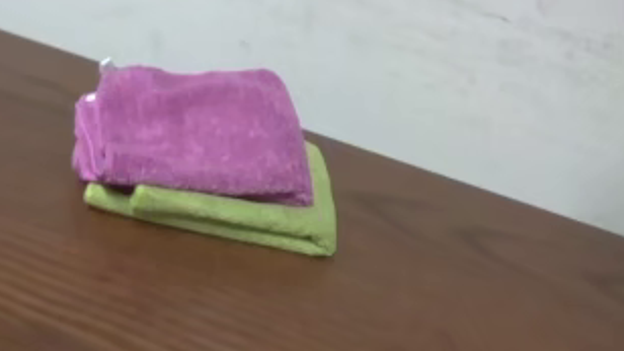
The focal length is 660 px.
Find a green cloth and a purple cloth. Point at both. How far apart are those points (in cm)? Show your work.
Green cloth: pixel (288, 228), depth ≈ 44.1 cm
Purple cloth: pixel (177, 130), depth ≈ 44.0 cm
Offset across the image ≈ 9.9 cm
Depth offset = 44.1 - 44.0 = 0.1 cm
Distance = √(offset across the image² + depth offset²) = √(9.9² + 0.1²) = 9.9 cm
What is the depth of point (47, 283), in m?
0.363
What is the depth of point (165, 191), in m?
0.415
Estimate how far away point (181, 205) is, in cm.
41.8
